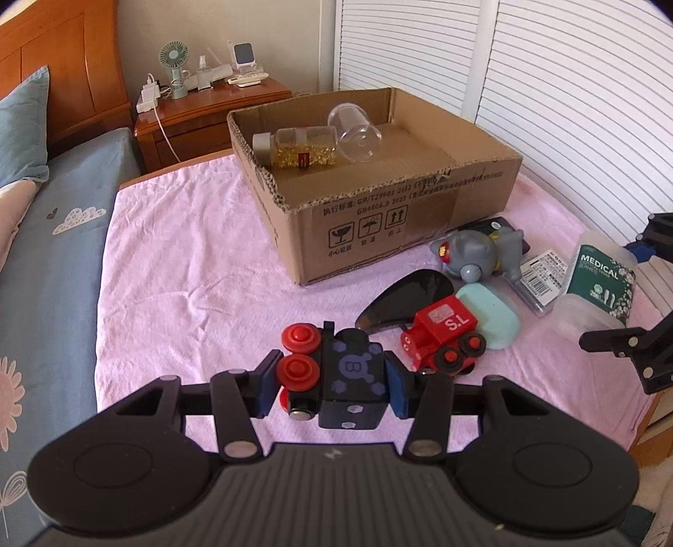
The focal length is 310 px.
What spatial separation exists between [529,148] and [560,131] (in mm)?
92

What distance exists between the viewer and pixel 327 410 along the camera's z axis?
0.412 ft

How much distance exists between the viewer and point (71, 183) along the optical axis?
528 millimetres

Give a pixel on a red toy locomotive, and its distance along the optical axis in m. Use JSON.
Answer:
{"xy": [442, 337], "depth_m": 0.187}

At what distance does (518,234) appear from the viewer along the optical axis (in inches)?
8.84

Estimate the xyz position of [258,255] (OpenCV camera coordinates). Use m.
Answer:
(-0.066, -0.024, 0.270)

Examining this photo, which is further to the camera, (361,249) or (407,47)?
(407,47)

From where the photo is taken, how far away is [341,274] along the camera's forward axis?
10.06 inches

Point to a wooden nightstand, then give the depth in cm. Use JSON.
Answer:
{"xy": [210, 110], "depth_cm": 73.1}

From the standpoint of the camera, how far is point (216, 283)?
24.6cm

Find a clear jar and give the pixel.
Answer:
(358,131)

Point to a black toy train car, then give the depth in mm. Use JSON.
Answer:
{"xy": [351, 370], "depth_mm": 129}

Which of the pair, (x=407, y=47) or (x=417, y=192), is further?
(x=407, y=47)

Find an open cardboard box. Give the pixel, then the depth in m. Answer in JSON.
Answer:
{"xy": [379, 211], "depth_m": 0.222}

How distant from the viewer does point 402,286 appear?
0.235m

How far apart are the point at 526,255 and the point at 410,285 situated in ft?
0.491

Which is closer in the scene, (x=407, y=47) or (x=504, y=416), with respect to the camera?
(x=504, y=416)

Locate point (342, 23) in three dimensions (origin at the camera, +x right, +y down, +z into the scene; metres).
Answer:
(0.039, -1.033, 0.935)

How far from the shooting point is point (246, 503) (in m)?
0.043

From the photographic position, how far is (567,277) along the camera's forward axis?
185 millimetres

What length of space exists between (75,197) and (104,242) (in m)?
0.234

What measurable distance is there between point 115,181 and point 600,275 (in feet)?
2.601
